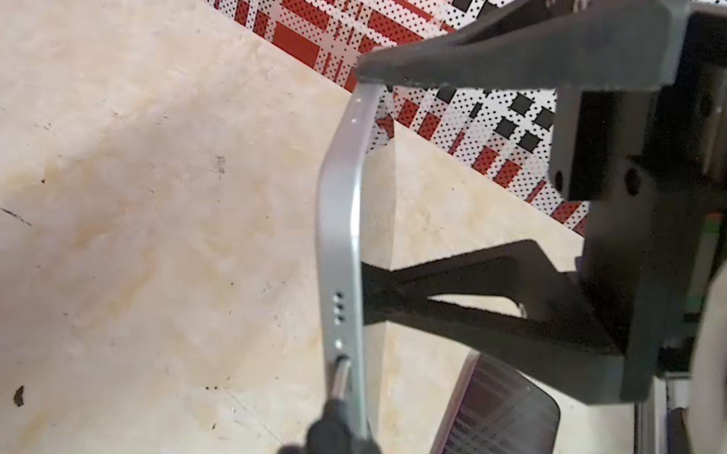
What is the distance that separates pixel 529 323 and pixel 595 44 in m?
0.08

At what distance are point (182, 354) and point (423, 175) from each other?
1.004 feet

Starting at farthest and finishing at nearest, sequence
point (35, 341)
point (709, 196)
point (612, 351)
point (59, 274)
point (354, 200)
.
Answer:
1. point (59, 274)
2. point (35, 341)
3. point (612, 351)
4. point (709, 196)
5. point (354, 200)

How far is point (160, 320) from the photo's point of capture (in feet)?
1.15

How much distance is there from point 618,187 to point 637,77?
0.05m

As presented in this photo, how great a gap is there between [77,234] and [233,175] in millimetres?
137

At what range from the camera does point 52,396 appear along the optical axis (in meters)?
0.30

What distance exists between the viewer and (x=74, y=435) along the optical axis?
11.57 inches

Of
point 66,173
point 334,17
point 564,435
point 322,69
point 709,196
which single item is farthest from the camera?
point 322,69

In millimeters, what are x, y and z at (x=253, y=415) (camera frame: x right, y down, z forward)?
(-71, 111, 339)

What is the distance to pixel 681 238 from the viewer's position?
0.15 metres

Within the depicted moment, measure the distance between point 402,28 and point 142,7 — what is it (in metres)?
0.30

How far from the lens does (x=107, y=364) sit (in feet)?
1.06

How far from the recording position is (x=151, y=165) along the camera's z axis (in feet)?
1.40

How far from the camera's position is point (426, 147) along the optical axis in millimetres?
587

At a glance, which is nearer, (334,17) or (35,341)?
(35,341)

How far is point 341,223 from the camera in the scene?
4.20 inches

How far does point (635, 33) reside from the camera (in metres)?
0.13

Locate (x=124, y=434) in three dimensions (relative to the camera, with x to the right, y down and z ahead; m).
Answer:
(-0.140, 0.112, 0.305)

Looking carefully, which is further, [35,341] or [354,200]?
[35,341]

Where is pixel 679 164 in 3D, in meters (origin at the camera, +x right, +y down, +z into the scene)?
(0.088, -0.017, 0.153)

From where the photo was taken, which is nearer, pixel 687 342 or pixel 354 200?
pixel 354 200
